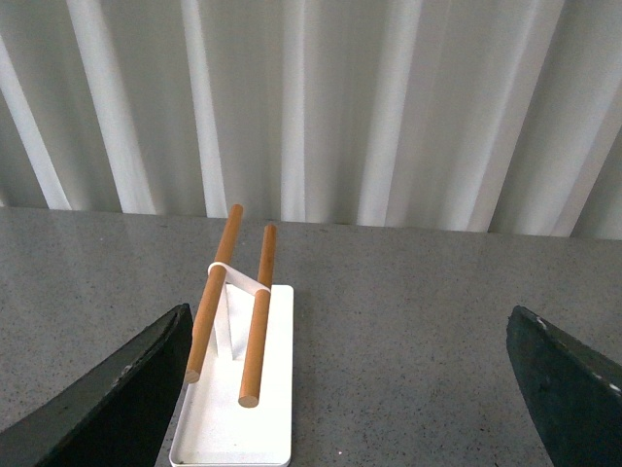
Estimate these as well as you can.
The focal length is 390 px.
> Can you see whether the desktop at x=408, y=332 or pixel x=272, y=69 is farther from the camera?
pixel x=272, y=69
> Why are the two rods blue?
The two rods are actually brown, not blue.
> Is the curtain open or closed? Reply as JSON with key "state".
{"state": "closed"}
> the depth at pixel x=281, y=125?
62.0 cm
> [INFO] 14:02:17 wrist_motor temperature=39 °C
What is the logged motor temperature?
The logged motor temperature is 39 °C.
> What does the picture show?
Two brown rods are held by a white stand with a flat base on a dark grey speckled surface, with a pale curtain behind and dark gripper fingers at the sides.
